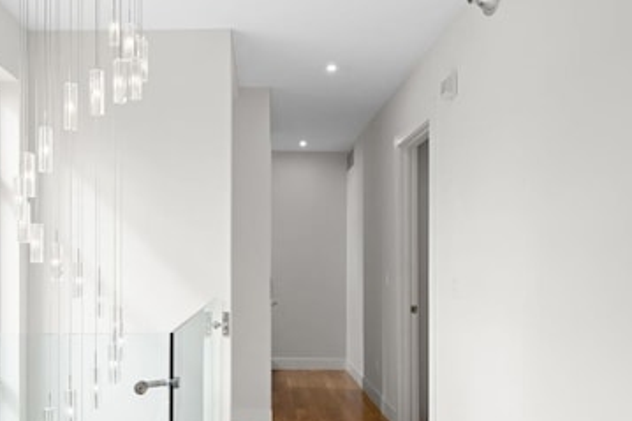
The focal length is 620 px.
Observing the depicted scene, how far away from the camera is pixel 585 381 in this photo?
2.12 meters

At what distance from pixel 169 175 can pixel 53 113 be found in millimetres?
776

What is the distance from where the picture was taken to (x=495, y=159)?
9.75 feet

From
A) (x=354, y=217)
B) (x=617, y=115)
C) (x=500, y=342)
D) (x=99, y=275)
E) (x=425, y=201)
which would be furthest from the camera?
(x=354, y=217)

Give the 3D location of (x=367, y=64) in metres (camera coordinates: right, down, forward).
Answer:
(0.33, -0.98, 4.40)

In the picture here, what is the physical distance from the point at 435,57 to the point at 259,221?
1.77 metres

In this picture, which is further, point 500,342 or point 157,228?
point 157,228

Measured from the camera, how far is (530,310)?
2541 mm

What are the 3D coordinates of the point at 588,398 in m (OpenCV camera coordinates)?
(0.89, 0.63, 2.09)

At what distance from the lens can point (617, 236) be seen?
1984 mm

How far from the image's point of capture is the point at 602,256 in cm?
205

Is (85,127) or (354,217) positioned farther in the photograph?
(354,217)

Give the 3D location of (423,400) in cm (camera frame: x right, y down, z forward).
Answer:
(83, 149, 483)

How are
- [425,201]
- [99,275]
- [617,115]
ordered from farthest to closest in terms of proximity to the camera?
1. [425,201]
2. [99,275]
3. [617,115]

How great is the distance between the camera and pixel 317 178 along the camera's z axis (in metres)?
7.57

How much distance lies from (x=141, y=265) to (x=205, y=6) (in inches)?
58.2

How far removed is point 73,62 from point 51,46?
0.15 m

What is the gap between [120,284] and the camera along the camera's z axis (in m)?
3.56

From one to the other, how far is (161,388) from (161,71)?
234 centimetres

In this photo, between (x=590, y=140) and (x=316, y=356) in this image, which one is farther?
(x=316, y=356)

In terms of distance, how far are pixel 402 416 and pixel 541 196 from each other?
2.81 m

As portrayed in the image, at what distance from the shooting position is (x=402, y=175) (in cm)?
491

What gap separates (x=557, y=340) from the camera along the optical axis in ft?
7.61
